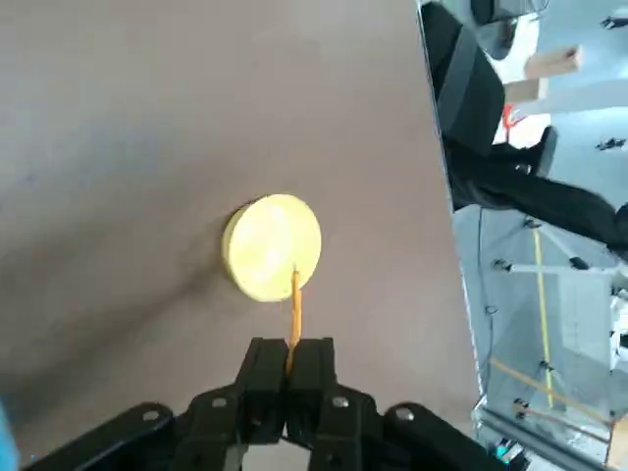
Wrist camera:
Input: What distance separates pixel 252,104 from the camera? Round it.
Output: 43 cm.
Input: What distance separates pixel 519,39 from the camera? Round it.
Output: 196 cm.
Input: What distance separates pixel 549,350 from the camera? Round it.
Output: 302 cm.
